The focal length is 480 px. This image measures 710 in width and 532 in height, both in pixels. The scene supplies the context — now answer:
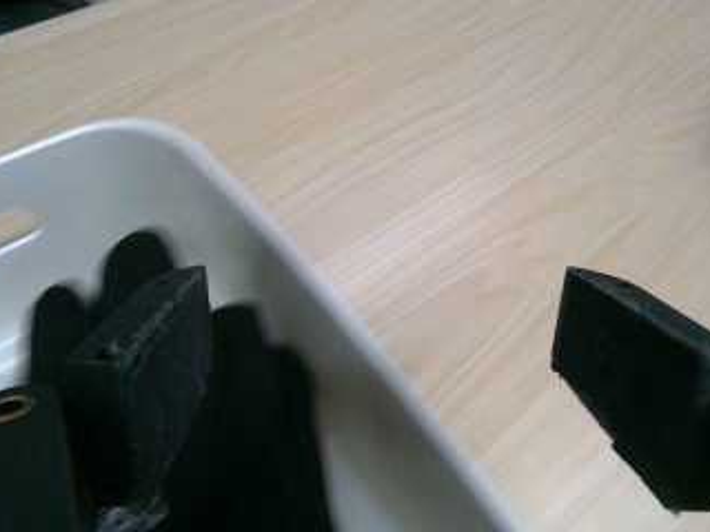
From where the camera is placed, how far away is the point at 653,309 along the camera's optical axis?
0.078 m

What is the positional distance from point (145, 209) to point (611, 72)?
37.2 centimetres

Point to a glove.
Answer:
(249, 442)

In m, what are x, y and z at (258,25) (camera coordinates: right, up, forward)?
(-0.075, 0.186, 0.368)

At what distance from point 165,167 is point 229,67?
0.172 meters

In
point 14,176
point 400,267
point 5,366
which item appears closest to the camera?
point 14,176

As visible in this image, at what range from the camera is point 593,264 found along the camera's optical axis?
0.296 m

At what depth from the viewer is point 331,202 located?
296 mm

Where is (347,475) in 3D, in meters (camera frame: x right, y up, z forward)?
(-0.004, -0.096, 0.220)

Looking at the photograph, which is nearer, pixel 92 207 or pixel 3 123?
pixel 92 207

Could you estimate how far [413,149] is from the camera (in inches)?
12.78

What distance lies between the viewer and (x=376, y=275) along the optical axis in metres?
0.276

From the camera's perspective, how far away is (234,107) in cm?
32.6

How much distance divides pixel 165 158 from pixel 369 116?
0.173 metres

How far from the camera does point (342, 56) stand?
0.361 meters

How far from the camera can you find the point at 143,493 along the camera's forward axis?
0.221 ft

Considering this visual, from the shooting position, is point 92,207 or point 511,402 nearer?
point 92,207

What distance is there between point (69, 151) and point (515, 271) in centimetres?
23.6
